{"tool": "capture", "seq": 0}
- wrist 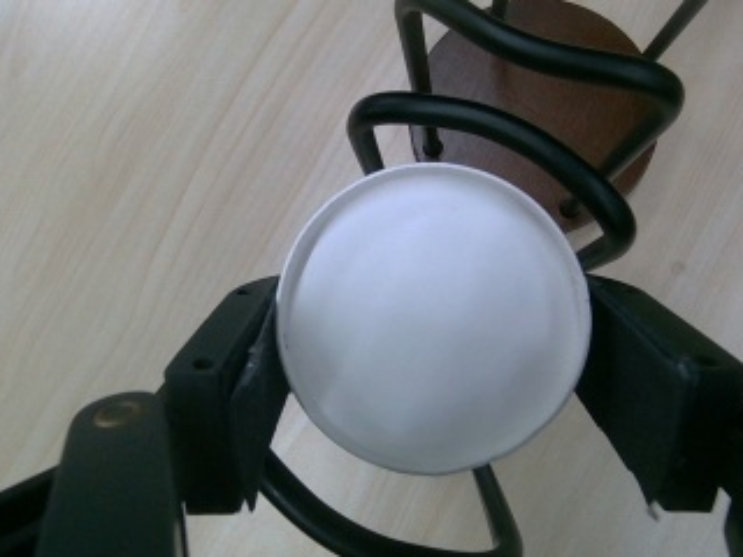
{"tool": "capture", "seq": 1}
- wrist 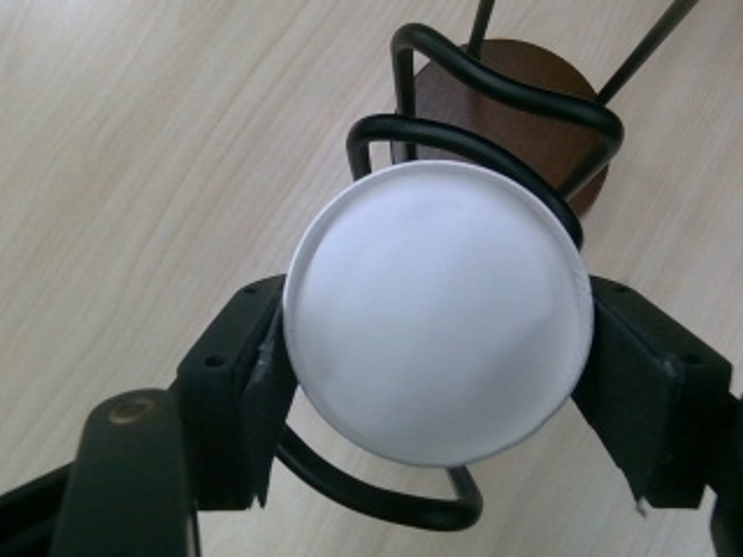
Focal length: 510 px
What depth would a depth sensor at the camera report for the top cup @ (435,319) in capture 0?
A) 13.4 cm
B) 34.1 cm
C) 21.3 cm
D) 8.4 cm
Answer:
D
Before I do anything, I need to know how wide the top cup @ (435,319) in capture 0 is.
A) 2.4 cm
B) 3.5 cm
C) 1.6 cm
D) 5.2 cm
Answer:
D
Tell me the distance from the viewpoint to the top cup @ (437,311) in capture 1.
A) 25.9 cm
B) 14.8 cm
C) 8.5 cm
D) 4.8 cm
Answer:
C
